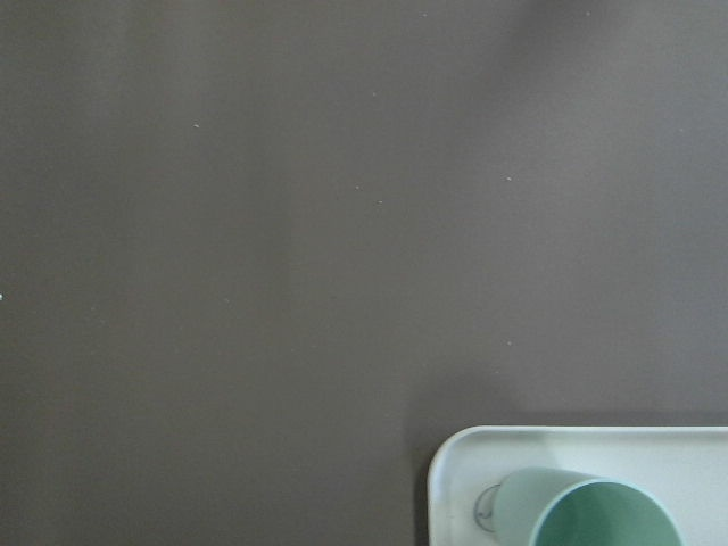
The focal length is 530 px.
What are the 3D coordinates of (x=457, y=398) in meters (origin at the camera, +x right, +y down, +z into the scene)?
(0.058, 0.076, 0.326)

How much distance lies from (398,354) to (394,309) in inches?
1.09

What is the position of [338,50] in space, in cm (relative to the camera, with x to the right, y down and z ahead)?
(-1.7, -15.1, 35.4)

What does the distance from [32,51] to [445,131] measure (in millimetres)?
272

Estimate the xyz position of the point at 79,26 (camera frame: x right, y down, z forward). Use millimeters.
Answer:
(-186, -163, 344)

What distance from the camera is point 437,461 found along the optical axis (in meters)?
0.31

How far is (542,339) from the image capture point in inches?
13.20

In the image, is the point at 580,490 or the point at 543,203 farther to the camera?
the point at 543,203

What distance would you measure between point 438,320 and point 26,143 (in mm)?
281

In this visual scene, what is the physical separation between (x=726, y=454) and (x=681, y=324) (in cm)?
8.5

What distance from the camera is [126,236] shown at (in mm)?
326

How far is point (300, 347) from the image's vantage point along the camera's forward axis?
32.4cm

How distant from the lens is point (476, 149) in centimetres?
35.1

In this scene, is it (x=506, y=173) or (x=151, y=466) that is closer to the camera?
(x=151, y=466)

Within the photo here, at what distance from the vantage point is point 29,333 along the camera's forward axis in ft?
1.03

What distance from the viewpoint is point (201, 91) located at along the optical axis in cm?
34.3

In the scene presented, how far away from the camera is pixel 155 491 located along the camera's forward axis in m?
0.31

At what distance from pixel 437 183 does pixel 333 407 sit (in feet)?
0.52

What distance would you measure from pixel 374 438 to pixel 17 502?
8.19 inches

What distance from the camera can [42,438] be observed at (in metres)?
0.31

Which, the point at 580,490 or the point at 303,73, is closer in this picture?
the point at 580,490
